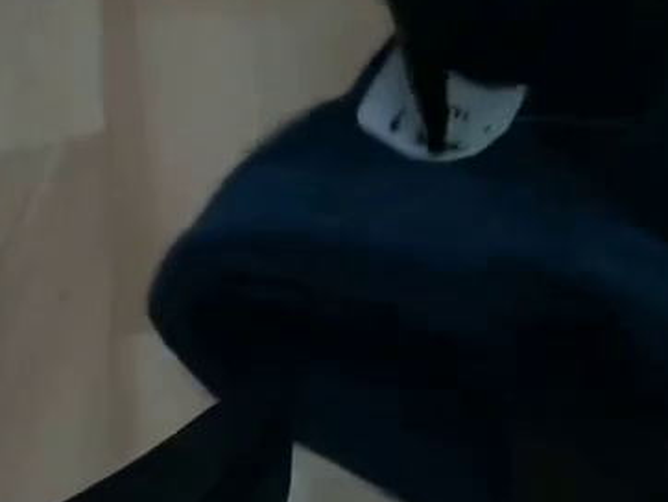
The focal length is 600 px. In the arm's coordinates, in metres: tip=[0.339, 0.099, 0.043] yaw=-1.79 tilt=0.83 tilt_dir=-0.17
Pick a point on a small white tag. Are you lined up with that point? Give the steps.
Small white tag: at (484, 106)
Going straight down, the gripper lands at: (396, 441)
Error right in the image ≈ 0.032 m
Error up in the image ≈ 0.102 m
Image right, in the arm's axes = (cos(yaw), sin(yaw)) = (cos(-1.79), sin(-1.79)) = (-0.217, -0.976)
Image up, in the arm's axes = (-sin(yaw), cos(yaw)) = (0.976, -0.217)
Move = error right * image right + error up * image up = 0.032 * (-0.217, -0.976) + 0.102 * (0.976, -0.217) = (0.093, -0.053) m
Goal = tip + move = (0.339, 0.099) + (0.093, -0.053) = (0.432, 0.046) m
Distance to move = sqrt(0.093^2 + (-0.053)^2) = 0.107 m
Lined up (within 0.02 m)? 0.107 >= 0.02, so no
